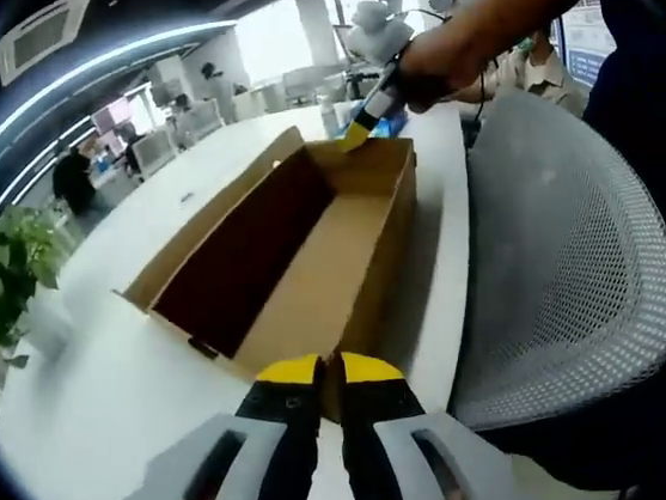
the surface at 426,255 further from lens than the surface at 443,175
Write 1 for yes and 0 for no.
0
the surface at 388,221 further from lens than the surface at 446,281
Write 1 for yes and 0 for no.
0
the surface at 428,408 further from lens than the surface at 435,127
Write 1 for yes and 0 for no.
0
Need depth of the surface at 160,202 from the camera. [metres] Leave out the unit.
0.584
